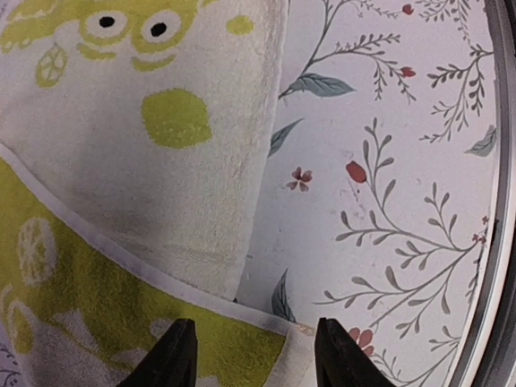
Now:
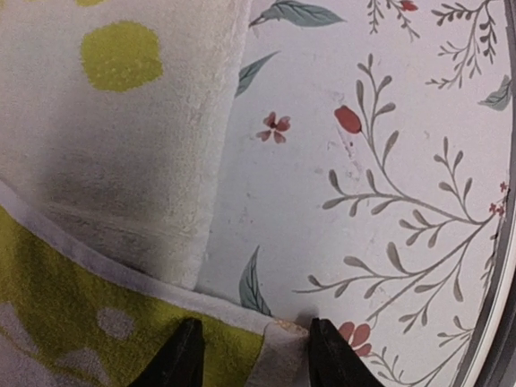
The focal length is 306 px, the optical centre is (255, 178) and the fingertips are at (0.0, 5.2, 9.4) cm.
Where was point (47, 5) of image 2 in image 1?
[107, 66]
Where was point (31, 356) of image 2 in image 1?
[92, 352]
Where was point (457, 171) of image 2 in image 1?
[444, 209]
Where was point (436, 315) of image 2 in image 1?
[427, 325]
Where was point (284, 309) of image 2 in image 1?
[305, 316]
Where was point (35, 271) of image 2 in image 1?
[102, 287]
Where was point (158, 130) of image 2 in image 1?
[208, 181]
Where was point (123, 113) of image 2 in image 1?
[179, 166]
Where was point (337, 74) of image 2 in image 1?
[348, 136]
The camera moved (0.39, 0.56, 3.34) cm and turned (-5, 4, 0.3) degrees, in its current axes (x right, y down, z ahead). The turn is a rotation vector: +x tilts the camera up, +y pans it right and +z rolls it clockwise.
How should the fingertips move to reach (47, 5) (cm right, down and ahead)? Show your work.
Match in image 1: (107, 66)
Lens distortion: too large to triangulate
Depth ≈ 10.5 cm
Right of the camera ≈ -9.8 cm
Down from the camera ≈ -8.2 cm
From the fingertips = (right, down, depth) − fingertips = (-9.8, -8.2, 10.5) − (0.0, 5.2, 9.4) = (-9.8, -13.4, 1.1) cm
Is that point where the fingertips would close? no
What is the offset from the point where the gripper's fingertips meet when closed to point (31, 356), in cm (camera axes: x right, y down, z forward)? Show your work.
Match in image 1: (92, 352)
Lens distortion: too large to triangulate
Depth ≈ 8.8 cm
Right of the camera ≈ -9.3 cm
Down from the camera ≈ 7.4 cm
From the fingertips = (right, down, depth) − fingertips = (-9.3, 7.4, 8.8) − (0.0, 5.2, 9.4) = (-9.3, 2.2, -0.6) cm
Is that point where the fingertips would close? no
